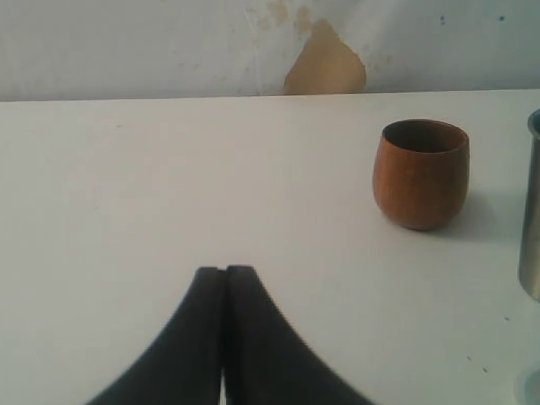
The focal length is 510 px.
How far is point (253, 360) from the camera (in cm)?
7.7
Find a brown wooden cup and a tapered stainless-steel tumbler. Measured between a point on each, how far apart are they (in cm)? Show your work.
Brown wooden cup: at (422, 156), depth ≈ 38.1 cm
Tapered stainless-steel tumbler: at (533, 267), depth ≈ 34.6 cm
Offset in the image plane ≈ 9.6 cm
Depth offset = 38.1 - 34.6 = 3.5 cm
Total distance = √(offset in the image plane² + depth offset²) = √(9.6² + 3.5²) = 10.2 cm
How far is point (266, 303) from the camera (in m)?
0.10
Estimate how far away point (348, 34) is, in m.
0.67
